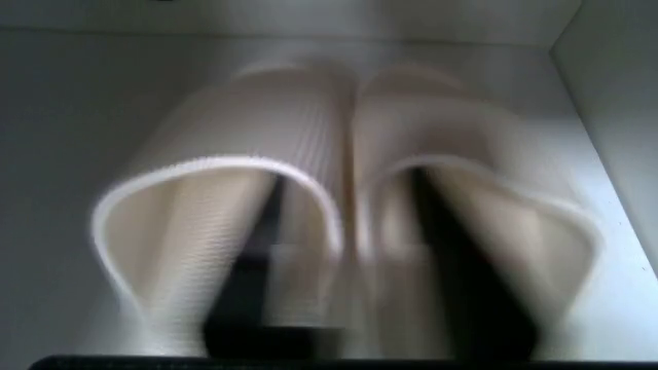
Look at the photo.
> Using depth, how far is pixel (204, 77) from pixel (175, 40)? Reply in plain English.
approx 1.7 inches
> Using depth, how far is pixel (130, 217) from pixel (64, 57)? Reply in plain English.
approx 6.5 inches
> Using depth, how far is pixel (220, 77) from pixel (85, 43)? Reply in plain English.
approx 4.1 inches
